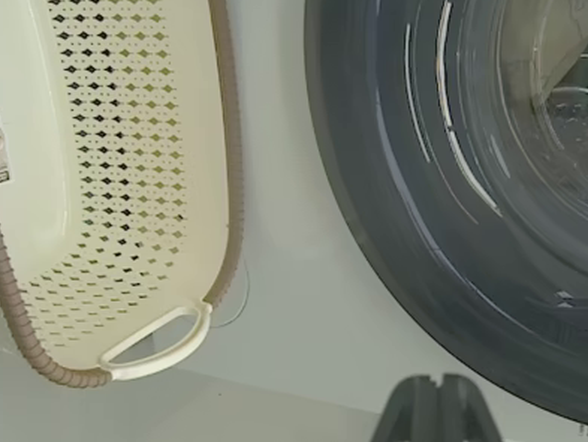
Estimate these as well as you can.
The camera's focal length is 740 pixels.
Prompt: Estimate the camera's range to the point at (389, 369).
1. 545 millimetres
2. 131 millimetres
3. 1111 millimetres
4. 267 millimetres
Response: 1

Prompt: Estimate the camera's range to the point at (277, 41).
1. 4331 millimetres
2. 1055 millimetres
3. 2137 millimetres
4. 520 millimetres
Response: 4

Prompt: Estimate the camera's range to the point at (302, 68).
1. 521 millimetres
2. 287 millimetres
Response: 1

Prompt: Estimate the camera's range to the point at (425, 101).
1. 194 millimetres
2. 498 millimetres
3. 311 millimetres
Response: 2

Prompt: Estimate the camera's range to the point at (522, 358).
1. 726 millimetres
2. 472 millimetres
Response: 2

Prompt: Estimate the camera's range to the point at (220, 333).
1. 1096 millimetres
2. 601 millimetres
Response: 2

Prompt: How far is the point at (273, 108) from me, looking through this camera?
1. 180 millimetres
2. 922 millimetres
3. 535 millimetres
4. 310 millimetres
Response: 3

